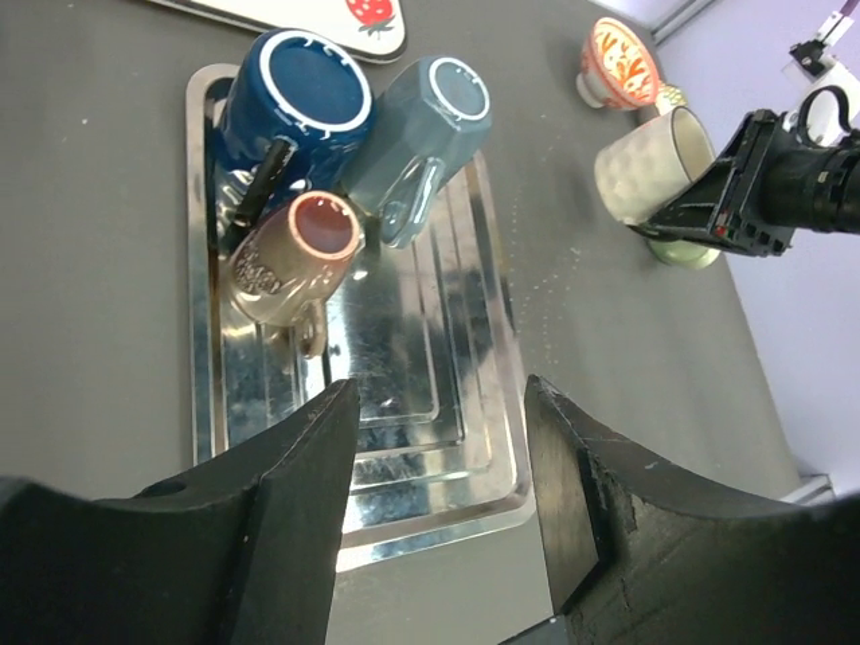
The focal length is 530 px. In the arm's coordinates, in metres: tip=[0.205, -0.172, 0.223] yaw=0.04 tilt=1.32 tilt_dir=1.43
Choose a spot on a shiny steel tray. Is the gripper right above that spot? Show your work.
Shiny steel tray: at (419, 315)
Spot straight below the gripper: (247, 467)
Offset right in the image ≈ 0.115 m
Offset up in the image ≈ 0.125 m
Image right, in the arm's axes = (cos(yaw), sin(yaw)) = (cos(0.04), sin(0.04)) = (0.999, 0.040)
Image up, in the arm's axes = (-sin(yaw), cos(yaw)) = (-0.040, 0.999)
Move = offset right × image right + offset up × image up = 0.115 × (0.999, 0.040) + 0.125 × (-0.040, 0.999) = (0.110, 0.129) m
Goal = tip + move = (0.205, -0.172) + (0.110, 0.129) = (0.315, -0.043) m
Distance to move = √(0.110² + 0.129²) = 0.170 m
Lined up (within 0.02 m)? 0.170 ≥ 0.02, so no
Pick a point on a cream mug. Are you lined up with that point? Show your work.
Cream mug: at (288, 268)
Spot straight below the gripper: (247, 467)
Offset right in the image ≈ -0.011 m (as if seen from straight overhead; perspective puts the point's pixel right of the landing spot)
Offset up in the image ≈ 0.099 m
Image right, in the arm's axes = (cos(yaw), sin(yaw)) = (cos(0.04), sin(0.04)) = (0.999, 0.040)
Image up, in the arm's axes = (-sin(yaw), cos(yaw)) = (-0.040, 0.999)
Move = offset right × image right + offset up × image up = -0.011 × (0.999, 0.040) + 0.099 × (-0.040, 0.999) = (-0.015, 0.098) m
Goal = tip + move = (0.205, -0.172) + (-0.015, 0.098) = (0.190, -0.074) m
Distance to move = √((-0.015)² + 0.098²) = 0.099 m
Lined up (within 0.02 m)? 0.099 ≥ 0.02, so no
